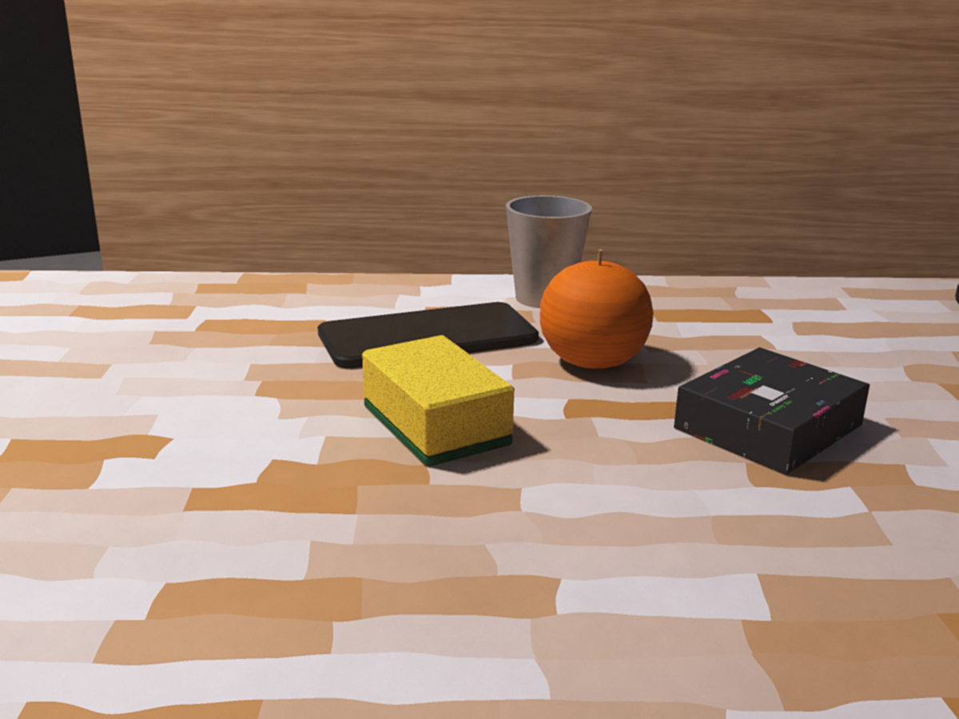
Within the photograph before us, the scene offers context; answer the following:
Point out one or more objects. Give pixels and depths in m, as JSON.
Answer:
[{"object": "box", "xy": [771, 408], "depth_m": 0.552}, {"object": "phone", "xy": [408, 326], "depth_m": 0.709}]

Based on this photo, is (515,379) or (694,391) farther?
(515,379)

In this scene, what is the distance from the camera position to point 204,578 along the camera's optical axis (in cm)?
44.7

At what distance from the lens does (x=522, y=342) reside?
0.70m

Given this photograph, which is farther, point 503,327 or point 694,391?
point 503,327

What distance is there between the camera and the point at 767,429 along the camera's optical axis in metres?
0.54

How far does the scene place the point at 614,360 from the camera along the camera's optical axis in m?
0.64

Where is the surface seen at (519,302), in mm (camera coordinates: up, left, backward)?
(45, -31, -781)

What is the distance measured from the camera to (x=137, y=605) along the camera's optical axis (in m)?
0.43

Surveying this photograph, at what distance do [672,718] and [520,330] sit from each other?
0.37 m

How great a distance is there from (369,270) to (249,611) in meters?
0.76

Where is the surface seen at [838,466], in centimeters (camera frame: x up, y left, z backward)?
(-6.0, -20.1, -55.1)

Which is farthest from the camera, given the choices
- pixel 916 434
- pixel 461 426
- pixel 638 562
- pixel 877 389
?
pixel 877 389

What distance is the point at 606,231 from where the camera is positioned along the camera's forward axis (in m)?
1.15

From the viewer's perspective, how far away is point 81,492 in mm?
513

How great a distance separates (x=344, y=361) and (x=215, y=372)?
0.09 metres

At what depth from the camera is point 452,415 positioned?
53.7 centimetres

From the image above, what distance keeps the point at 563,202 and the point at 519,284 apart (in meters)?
0.08
